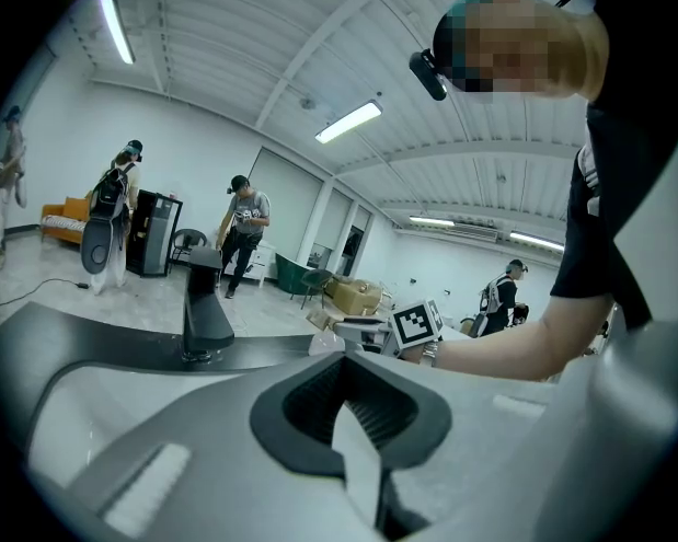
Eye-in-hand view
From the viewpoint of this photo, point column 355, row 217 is 440cm away.
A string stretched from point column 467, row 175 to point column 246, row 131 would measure 390cm.
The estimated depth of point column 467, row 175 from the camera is 202cm.
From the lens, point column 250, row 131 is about 231cm away.
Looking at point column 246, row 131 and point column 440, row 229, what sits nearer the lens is point column 246, row 131.
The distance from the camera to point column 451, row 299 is 369cm.
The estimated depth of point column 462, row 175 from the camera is 208cm.
